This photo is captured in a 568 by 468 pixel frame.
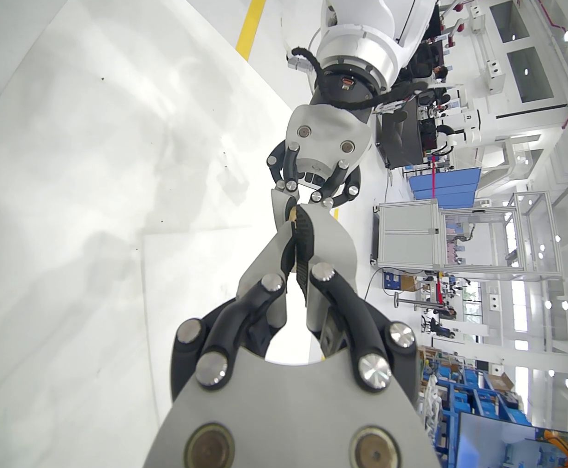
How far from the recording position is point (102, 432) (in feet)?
0.76

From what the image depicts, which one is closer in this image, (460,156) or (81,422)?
(81,422)

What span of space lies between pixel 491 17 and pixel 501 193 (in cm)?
532.2

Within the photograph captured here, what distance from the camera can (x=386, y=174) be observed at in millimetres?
4029

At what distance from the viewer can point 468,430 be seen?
1.47m

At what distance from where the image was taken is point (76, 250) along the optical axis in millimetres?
221

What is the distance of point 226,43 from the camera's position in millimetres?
359

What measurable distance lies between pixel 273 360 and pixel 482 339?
25.836 feet

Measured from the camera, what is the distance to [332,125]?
0.21 m

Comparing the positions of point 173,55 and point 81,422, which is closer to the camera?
point 81,422

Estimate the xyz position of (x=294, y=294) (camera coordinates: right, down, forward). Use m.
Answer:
(0.030, 0.139, 0.515)

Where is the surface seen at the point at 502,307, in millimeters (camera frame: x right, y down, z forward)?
(5769, 1950, 5407)

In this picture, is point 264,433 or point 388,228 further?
point 388,228

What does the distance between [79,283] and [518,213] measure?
360.8cm

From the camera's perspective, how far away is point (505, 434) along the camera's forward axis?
1.34m

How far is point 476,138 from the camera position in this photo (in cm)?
294.8

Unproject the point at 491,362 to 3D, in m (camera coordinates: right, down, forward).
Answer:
(5.337, 3.343, 5.270)

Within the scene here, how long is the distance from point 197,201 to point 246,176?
0.11 meters

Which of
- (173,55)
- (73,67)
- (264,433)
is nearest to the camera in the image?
(264,433)

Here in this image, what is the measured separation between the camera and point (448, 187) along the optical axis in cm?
589.5

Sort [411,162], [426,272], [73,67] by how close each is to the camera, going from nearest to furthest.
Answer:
1. [73,67]
2. [426,272]
3. [411,162]

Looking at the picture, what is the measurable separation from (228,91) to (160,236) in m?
0.28

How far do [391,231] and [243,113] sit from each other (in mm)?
3111
